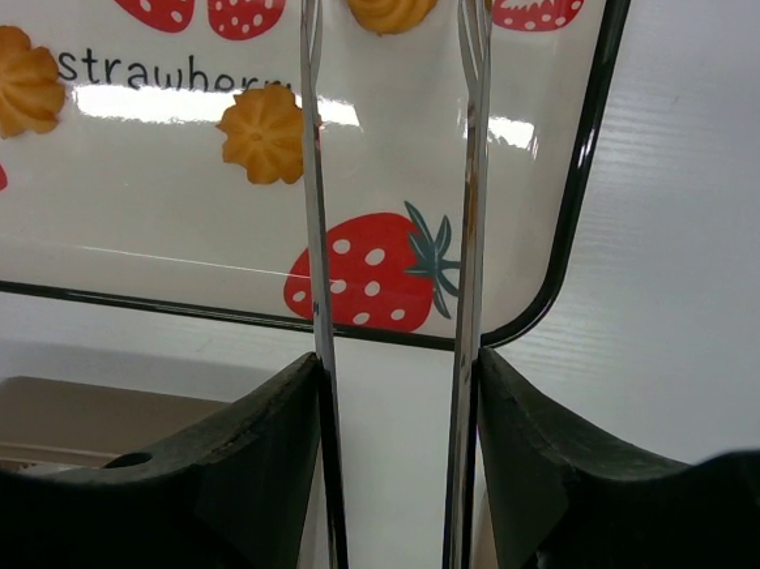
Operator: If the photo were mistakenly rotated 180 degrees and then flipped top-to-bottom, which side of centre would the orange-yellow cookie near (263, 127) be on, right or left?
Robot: Right
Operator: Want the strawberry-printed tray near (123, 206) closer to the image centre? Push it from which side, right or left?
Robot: Left
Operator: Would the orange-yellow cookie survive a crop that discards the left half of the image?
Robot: No
